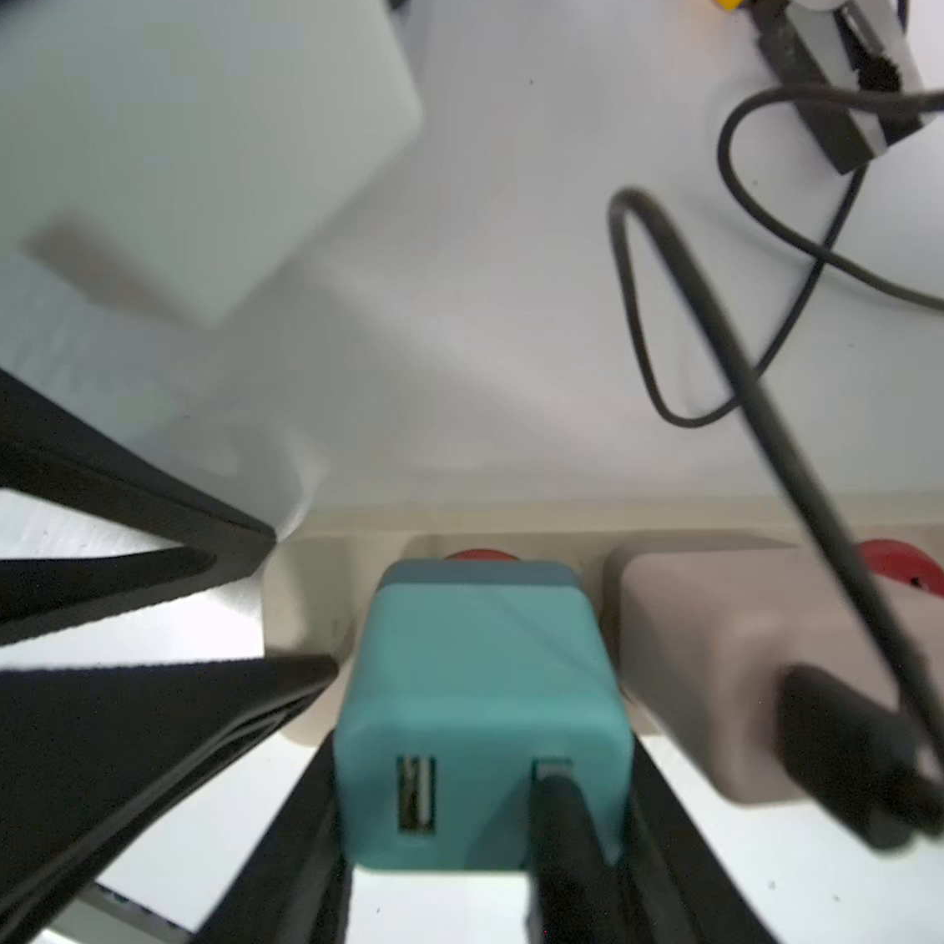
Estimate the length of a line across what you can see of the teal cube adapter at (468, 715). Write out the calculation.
Physical size ≈ 3.7 cm
Endpoints: (341, 714), (626, 717)
Size in pixels = √((626 − 341)² + (717 − 714)²) = 285 px
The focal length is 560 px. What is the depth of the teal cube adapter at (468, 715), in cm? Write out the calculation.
Distance from the camera = focal length × physical size ÷ size in pixels = 560 × 3.7 ÷ 285 = 7.3 cm
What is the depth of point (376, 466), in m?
0.15
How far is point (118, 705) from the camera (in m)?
0.07
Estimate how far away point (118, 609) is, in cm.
11.7
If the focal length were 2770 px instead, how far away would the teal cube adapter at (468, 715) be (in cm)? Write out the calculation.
Distance from the camera = focal length × physical size ÷ size in pixels = 2770 × 3.7 ÷ 285 = 36.0 cm
